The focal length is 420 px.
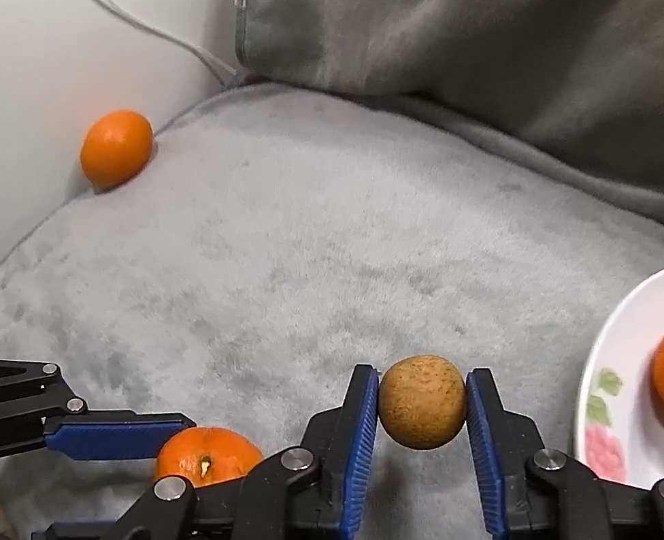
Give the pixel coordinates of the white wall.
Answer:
(7, 48)

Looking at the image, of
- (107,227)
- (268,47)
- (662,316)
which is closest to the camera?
(662,316)

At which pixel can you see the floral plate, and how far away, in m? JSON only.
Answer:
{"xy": [633, 321], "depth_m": 0.133}

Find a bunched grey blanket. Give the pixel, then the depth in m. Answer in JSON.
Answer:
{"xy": [551, 14], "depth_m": 0.181}

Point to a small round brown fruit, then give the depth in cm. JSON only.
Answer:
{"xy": [423, 402], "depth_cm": 10.7}

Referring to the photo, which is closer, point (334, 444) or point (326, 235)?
point (334, 444)

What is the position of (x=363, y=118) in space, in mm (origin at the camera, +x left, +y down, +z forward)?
(-22, -122, 323)

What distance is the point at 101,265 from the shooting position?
0.27m

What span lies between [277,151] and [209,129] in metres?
0.10

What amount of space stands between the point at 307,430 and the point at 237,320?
12.4 cm

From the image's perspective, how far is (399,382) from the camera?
0.11 metres

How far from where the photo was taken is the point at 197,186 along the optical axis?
0.31m

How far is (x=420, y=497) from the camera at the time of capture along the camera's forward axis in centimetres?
13.6

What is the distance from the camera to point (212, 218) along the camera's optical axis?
275mm

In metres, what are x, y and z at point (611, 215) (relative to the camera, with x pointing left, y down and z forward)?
(-0.162, -0.033, 0.205)

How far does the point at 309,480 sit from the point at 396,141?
0.845ft

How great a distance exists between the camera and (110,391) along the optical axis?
196 millimetres

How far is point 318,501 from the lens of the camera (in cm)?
7.2

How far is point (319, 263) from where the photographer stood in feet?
0.74

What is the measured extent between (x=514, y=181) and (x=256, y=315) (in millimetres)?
174
